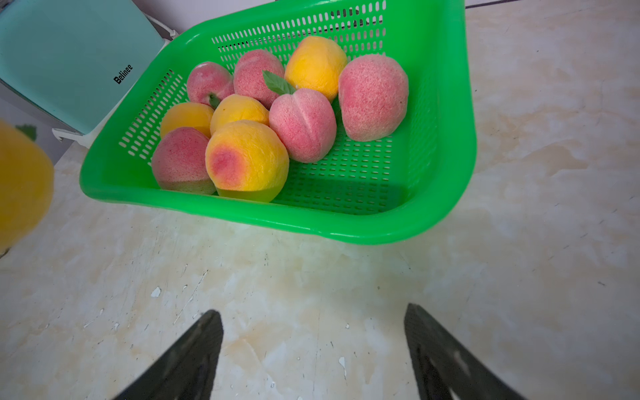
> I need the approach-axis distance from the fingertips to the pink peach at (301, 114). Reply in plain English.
Ignoring sideways offset, the pink peach at (301, 114) is ahead of the fingertips along the gripper's axis by 170 mm.
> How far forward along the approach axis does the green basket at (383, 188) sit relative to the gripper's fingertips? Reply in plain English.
Along the tool axis, the green basket sits beyond the tool tip by 152 mm.
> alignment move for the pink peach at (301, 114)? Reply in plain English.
The alignment correction needed for the pink peach at (301, 114) in the tool frame is 14 mm left and 54 mm up.
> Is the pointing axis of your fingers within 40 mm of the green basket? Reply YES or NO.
NO
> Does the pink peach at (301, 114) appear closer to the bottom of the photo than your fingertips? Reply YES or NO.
NO.
